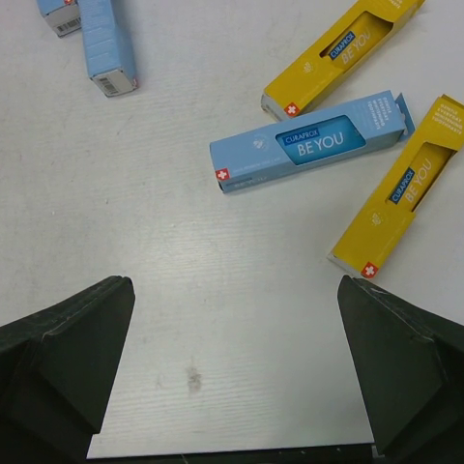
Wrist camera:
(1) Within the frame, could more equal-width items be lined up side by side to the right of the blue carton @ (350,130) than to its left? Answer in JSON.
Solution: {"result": "no"}
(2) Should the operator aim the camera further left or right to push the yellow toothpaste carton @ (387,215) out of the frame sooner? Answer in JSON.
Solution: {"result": "left"}
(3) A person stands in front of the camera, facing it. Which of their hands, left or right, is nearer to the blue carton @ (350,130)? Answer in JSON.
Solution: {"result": "left"}
